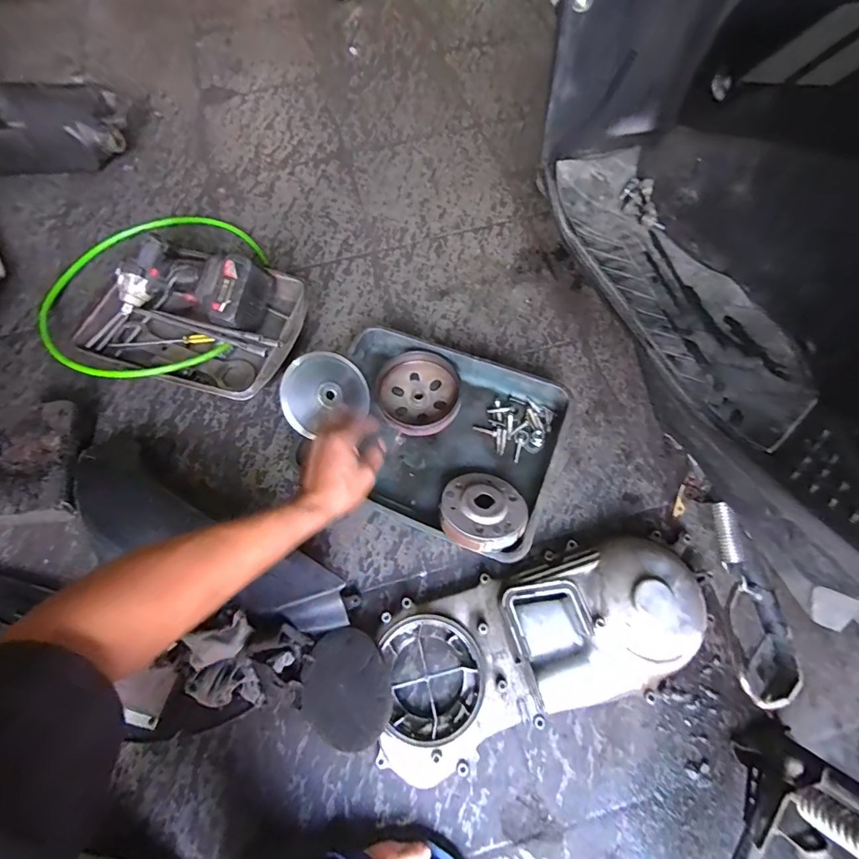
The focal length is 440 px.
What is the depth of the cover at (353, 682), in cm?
52.2
